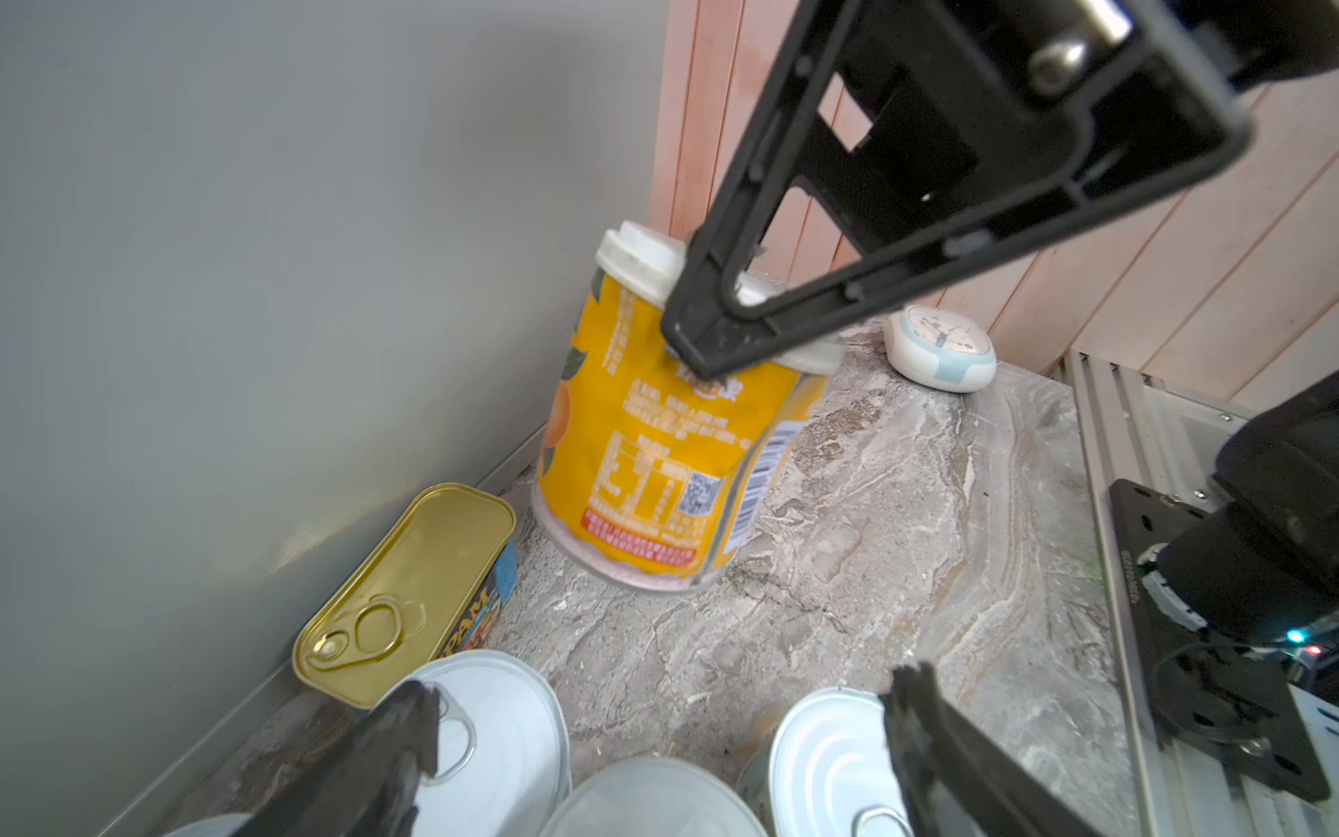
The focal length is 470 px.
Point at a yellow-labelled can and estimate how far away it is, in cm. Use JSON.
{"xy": [662, 451], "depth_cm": 10.4}
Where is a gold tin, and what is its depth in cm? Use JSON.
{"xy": [388, 623], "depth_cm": 20.0}
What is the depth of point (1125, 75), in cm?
6.1
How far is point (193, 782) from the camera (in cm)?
19.1
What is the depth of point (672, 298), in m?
0.090
